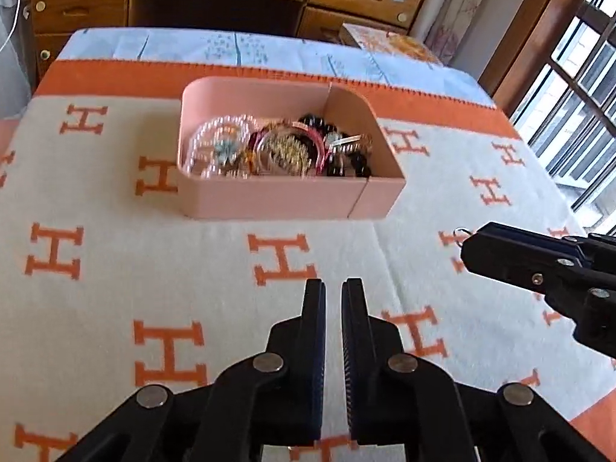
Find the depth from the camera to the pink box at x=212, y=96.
33.0 centimeters

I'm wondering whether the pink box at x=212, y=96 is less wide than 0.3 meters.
Yes

